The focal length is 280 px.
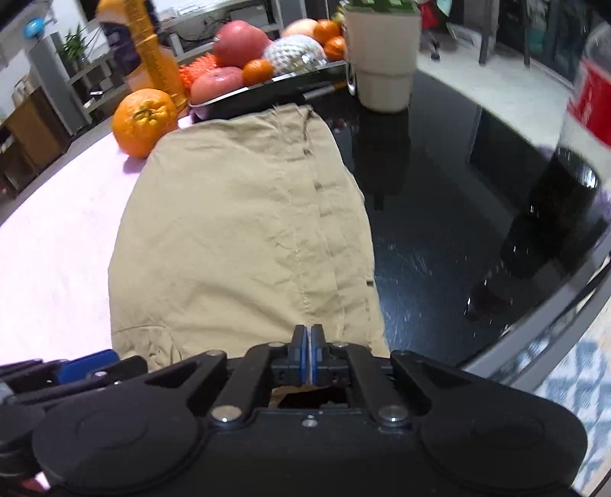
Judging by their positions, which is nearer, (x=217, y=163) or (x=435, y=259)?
(x=435, y=259)

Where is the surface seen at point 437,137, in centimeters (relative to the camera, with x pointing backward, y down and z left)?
(-27.0, -14.2, -13.9)

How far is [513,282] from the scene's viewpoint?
174 mm

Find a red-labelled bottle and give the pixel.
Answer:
(592,107)

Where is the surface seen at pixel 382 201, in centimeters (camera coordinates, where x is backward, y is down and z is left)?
(-22.7, -5.3, -5.8)

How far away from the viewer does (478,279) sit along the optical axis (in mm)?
180

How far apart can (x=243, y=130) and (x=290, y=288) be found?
0.180m

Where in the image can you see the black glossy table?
(439, 214)

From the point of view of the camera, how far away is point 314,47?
0.966ft

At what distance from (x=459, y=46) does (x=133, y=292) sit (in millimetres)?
2444

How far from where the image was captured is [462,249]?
0.194 meters

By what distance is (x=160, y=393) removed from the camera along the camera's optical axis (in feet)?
0.187

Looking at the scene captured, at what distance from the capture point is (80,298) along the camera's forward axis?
214 mm

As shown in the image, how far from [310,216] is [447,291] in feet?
0.347

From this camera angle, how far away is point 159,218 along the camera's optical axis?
0.202 metres

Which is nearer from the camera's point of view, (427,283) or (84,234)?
(427,283)

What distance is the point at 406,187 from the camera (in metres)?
0.232

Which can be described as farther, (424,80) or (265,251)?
(424,80)

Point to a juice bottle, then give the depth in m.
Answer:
(153, 57), 0.267 m

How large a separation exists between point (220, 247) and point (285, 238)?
3.9 cm
